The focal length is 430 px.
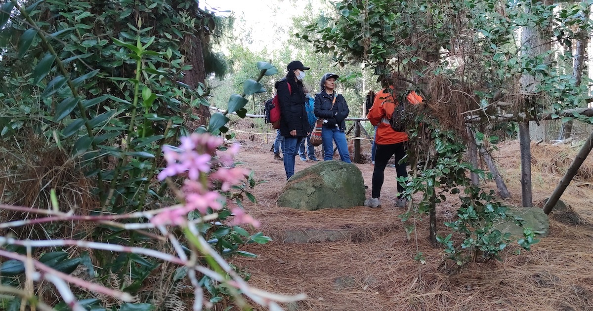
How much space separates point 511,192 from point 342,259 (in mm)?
3235

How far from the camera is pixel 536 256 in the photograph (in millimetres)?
3328

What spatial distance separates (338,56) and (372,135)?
9.10 m

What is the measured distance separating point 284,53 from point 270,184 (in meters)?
14.6

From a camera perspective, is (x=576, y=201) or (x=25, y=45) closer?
(x=25, y=45)

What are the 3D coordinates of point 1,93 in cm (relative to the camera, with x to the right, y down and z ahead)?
(-146, -31, 214)

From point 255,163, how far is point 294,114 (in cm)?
333

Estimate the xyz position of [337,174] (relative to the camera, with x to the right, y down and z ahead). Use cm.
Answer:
(48, 23, 502)

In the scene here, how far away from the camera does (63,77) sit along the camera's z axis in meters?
1.50

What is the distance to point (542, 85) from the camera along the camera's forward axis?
2.81m

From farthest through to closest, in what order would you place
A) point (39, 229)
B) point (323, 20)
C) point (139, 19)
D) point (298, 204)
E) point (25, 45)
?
point (323, 20), point (298, 204), point (139, 19), point (39, 229), point (25, 45)

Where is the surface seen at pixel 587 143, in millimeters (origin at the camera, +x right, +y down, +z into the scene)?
(2328, -97, 3473)

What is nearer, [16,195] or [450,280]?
[16,195]

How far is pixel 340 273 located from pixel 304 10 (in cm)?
1623

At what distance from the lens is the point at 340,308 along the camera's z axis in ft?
9.07

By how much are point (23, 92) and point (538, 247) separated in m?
3.71

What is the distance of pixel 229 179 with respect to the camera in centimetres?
52

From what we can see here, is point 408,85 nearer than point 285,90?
Yes

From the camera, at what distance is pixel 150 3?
252 cm

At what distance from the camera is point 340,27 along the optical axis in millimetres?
3260

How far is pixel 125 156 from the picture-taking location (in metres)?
1.62

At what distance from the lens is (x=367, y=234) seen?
3.91 metres

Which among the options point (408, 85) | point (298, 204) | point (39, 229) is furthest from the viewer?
point (298, 204)
